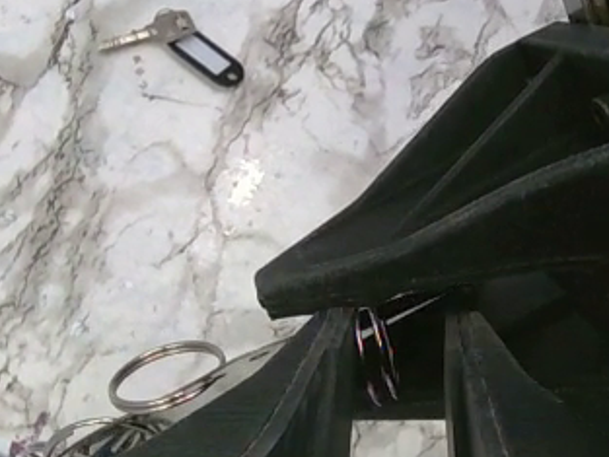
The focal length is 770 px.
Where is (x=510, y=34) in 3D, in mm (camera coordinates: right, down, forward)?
(134, -127, 483)

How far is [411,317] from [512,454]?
0.09 m

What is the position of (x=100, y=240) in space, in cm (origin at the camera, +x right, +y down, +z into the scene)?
(-10.4, 0.6, 41.9)

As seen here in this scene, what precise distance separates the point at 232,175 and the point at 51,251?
10.0 centimetres

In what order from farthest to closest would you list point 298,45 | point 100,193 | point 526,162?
point 298,45, point 100,193, point 526,162

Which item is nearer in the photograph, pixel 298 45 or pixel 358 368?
pixel 358 368

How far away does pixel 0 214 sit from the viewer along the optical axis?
41.8 centimetres

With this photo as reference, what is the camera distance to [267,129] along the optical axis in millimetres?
446

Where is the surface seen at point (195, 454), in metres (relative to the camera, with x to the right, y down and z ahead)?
(-0.011, 0.023, 0.081)

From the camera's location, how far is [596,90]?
13.3 cm

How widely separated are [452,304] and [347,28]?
336 millimetres

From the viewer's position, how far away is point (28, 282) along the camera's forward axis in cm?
40.9

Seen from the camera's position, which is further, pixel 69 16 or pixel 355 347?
pixel 69 16

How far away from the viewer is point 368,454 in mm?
400

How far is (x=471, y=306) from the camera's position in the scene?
0.16m

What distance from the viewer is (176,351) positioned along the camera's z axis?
0.41m

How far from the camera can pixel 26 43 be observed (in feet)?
1.46

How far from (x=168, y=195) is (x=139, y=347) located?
82 millimetres

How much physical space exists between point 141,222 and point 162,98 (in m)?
0.07

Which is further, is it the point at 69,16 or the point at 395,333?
the point at 69,16

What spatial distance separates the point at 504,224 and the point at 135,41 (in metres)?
0.37

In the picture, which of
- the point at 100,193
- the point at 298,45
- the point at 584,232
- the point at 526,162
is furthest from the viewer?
the point at 298,45

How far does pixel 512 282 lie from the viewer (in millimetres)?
165
